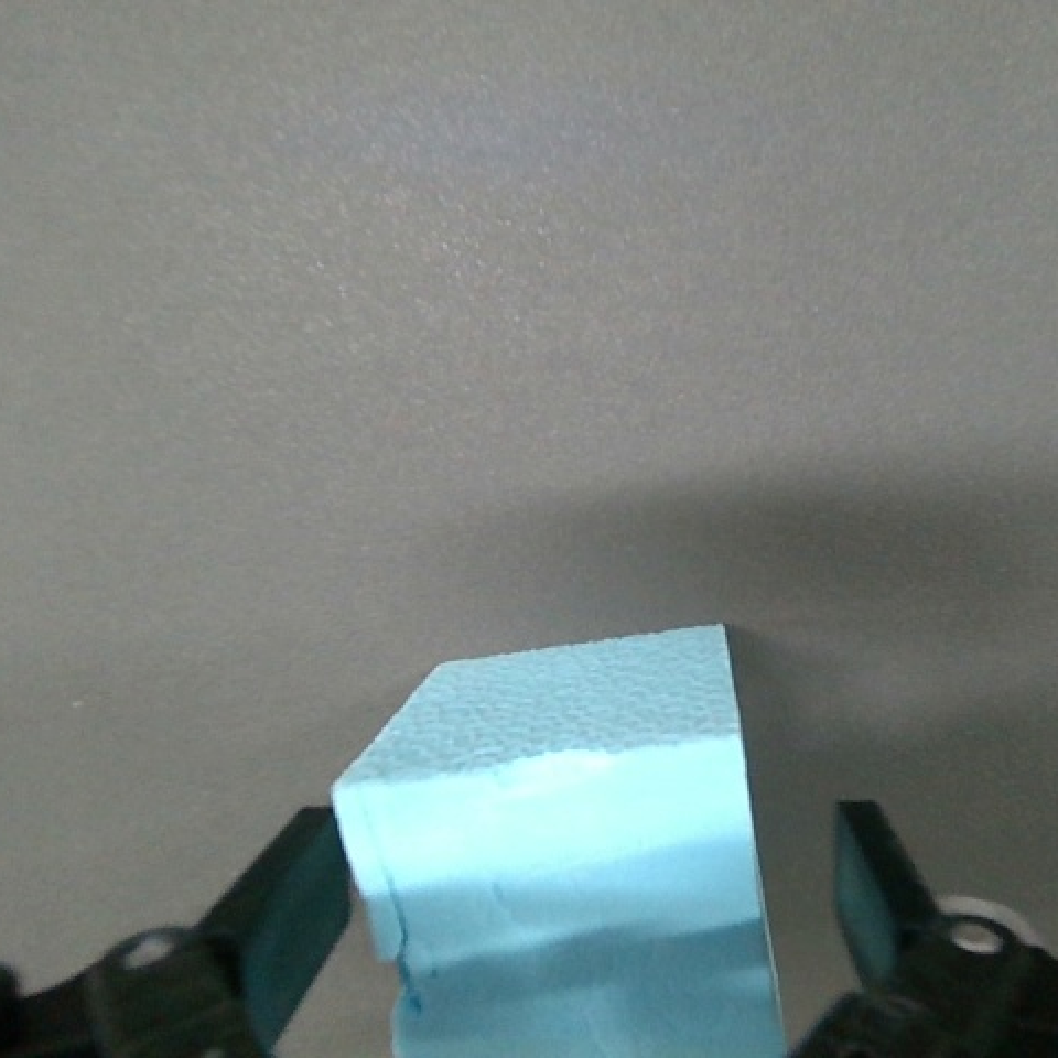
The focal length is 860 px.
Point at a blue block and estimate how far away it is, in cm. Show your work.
Location: (545, 821)
Endpoints: (362, 894), (753, 840)
Span in the image = sqrt((753 - 362)^2 + (894 - 840)^2) = 395 px
Actual span ≈ 5.4 cm
Distance from the camera = focal length * actual span / span in the image = 860 * 5.4 / 395 = 11.8 cm
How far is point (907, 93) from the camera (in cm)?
15.5
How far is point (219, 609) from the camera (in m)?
0.175
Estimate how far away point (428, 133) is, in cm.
15.9
